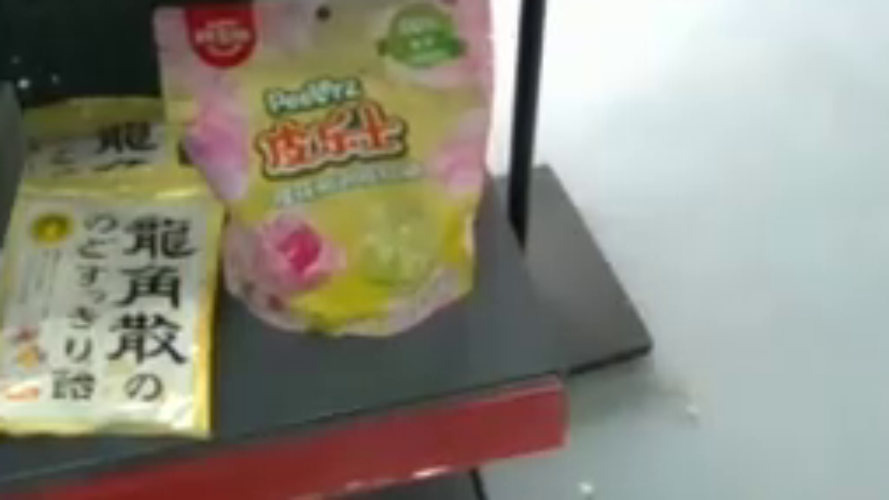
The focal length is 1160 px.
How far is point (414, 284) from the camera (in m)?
0.685
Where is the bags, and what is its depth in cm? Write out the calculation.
Position in the image: (320, 166)
Edges: (194, 164), (488, 164)
Size in pixels = 488 - 194 = 294 px
Real size ≈ 16.1 cm
Depth = focal length · real size / size in pixels = 1160 · 16.1 / 294 = 63.5 cm
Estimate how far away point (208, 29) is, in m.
0.594
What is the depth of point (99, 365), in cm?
65.4
